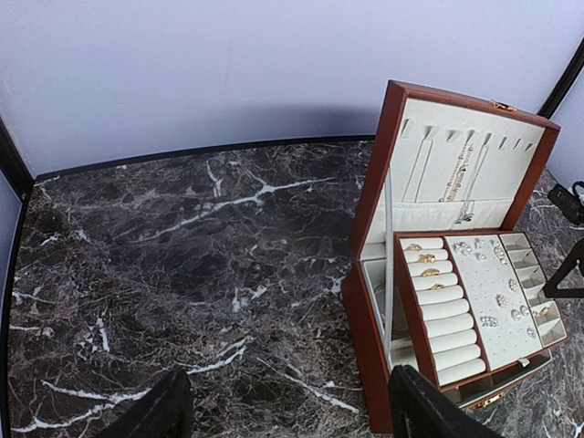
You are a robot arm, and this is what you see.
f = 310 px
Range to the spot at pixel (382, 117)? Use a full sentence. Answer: Along the camera's viewing axis, the spot at pixel (382, 117) is 0.235 m out.
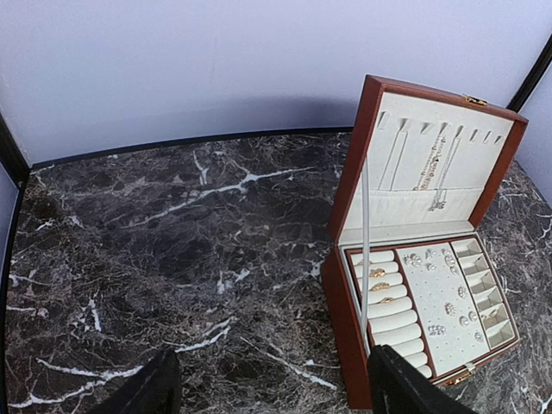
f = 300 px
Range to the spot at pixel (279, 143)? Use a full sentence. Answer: Along the camera's viewing axis, the spot at pixel (279, 143) is 0.475 m out.
